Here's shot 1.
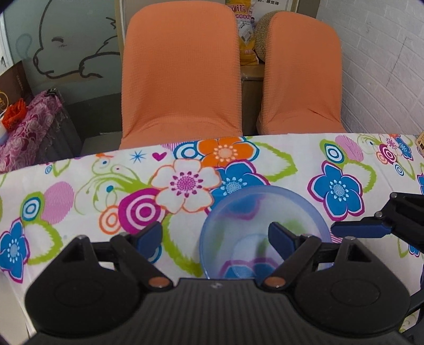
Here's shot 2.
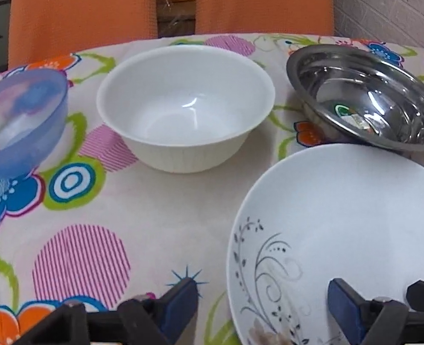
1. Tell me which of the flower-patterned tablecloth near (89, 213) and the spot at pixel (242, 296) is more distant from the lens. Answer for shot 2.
the flower-patterned tablecloth near (89, 213)
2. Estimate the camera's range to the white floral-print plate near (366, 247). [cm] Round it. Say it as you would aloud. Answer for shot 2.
eighteen centimetres
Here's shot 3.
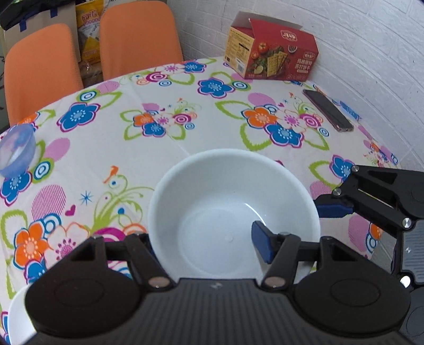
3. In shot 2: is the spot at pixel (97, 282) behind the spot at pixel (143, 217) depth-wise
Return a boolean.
false
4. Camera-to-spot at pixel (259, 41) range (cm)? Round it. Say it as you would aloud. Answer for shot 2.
thirty-five centimetres
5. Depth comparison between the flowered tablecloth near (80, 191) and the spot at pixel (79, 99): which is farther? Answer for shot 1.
the spot at pixel (79, 99)
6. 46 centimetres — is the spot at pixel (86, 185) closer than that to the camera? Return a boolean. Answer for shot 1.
true
